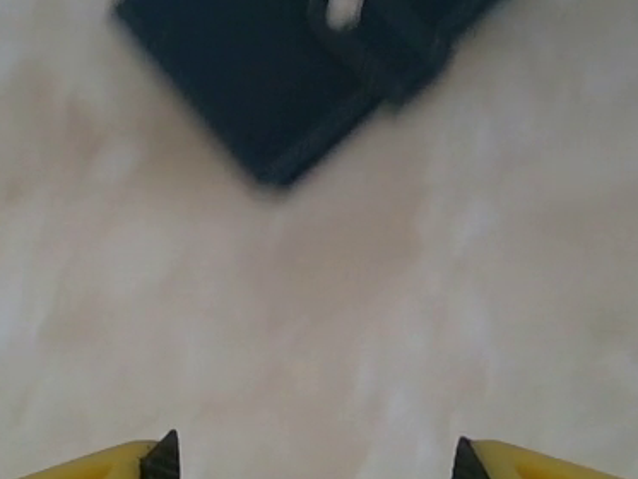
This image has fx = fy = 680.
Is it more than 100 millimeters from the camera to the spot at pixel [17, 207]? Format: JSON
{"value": true}
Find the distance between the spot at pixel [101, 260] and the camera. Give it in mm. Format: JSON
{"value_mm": 204}
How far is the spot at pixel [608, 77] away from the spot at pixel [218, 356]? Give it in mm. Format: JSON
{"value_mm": 140}
